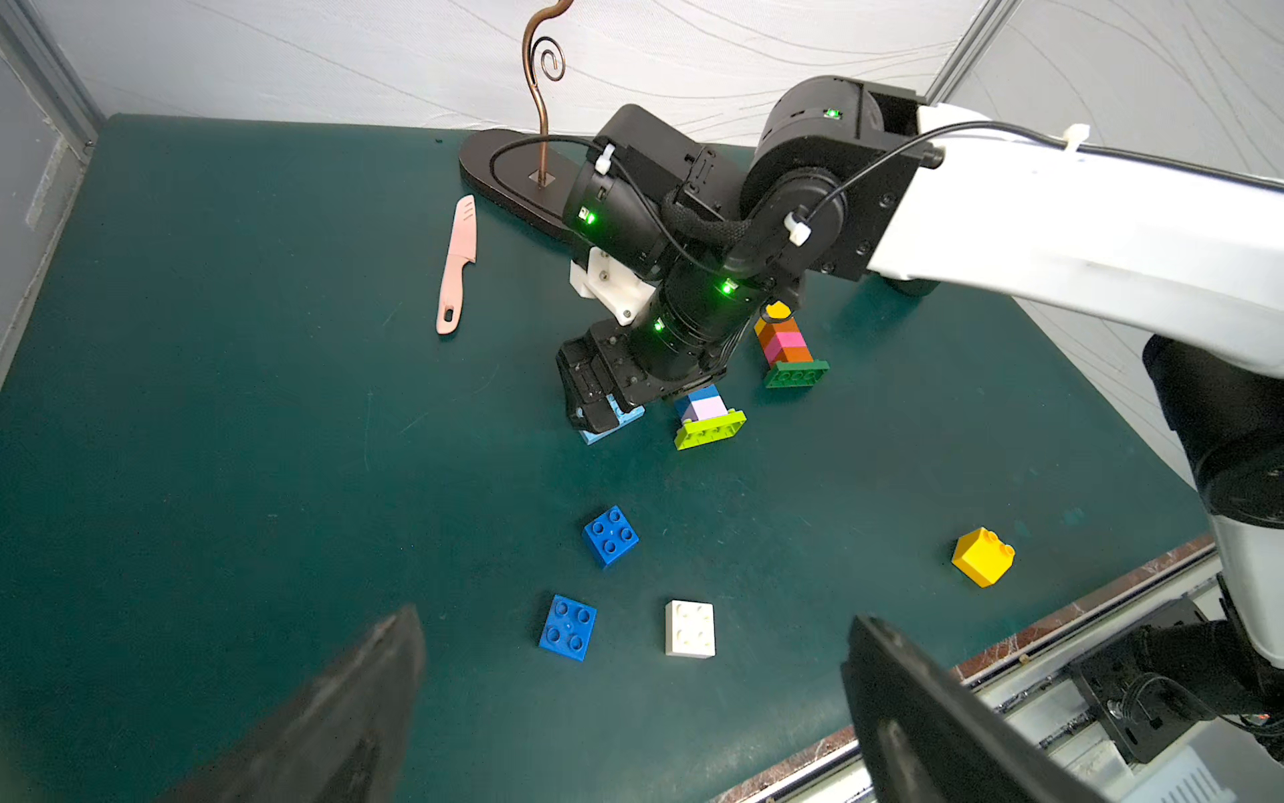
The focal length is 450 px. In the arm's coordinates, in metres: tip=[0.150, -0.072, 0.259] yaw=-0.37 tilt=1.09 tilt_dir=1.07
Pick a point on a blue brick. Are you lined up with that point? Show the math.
Blue brick: pixel (568, 626)
Going straight down, the gripper lands at: (549, 698)
Gap right in the image ≈ 0.009 m
Gap up in the image ≈ 0.039 m
Image right, in the arm's axes = (cos(yaw), sin(yaw)) = (cos(-0.37), sin(-0.37)) = (0.932, -0.362)
Image up, in the arm's axes = (-sin(yaw), cos(yaw)) = (0.362, 0.932)
Move = gap right · image right + gap up · image up = 0.009 · (0.932, -0.362) + 0.039 · (0.362, 0.932) = (0.023, 0.033) m
Goal = tip + move = (0.150, -0.072) + (0.023, 0.033) = (0.173, -0.039) m
Distance to move = √(0.023² + 0.033²) = 0.040 m
Lined up (within 0.02 m)? 0.040 ≥ 0.02, so no
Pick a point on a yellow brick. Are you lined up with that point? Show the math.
Yellow brick: pixel (983, 556)
Going straight down, the gripper lands at: (549, 698)
Gap right in the image ≈ 0.372 m
Gap up in the image ≈ 0.099 m
Image right, in the arm's axes = (cos(yaw), sin(yaw)) = (cos(-0.37), sin(-0.37)) = (0.932, -0.362)
Image up, in the arm's axes = (-sin(yaw), cos(yaw)) = (0.362, 0.932)
Move = gap right · image right + gap up · image up = 0.372 · (0.932, -0.362) + 0.099 · (0.362, 0.932) = (0.383, -0.042) m
Goal = tip + move = (0.150, -0.072) + (0.383, -0.042) = (0.533, -0.114) m
Distance to move = √(0.383² + (-0.042)²) = 0.385 m
Lined up (within 0.02 m)? 0.385 ≥ 0.02, so no
